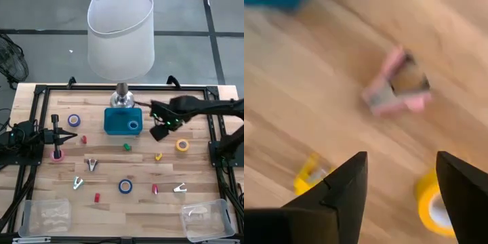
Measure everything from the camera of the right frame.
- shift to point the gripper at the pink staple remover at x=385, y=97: 1.0 cm left and 0.8 cm up
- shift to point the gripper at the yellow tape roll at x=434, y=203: 3.8 cm right and 9.5 cm down
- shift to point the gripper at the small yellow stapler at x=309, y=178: 8.5 cm left and 7.3 cm down
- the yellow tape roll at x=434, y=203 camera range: 21.8 cm
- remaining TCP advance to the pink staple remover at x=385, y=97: 9.7 cm
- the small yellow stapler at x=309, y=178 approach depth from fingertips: 9.0 cm
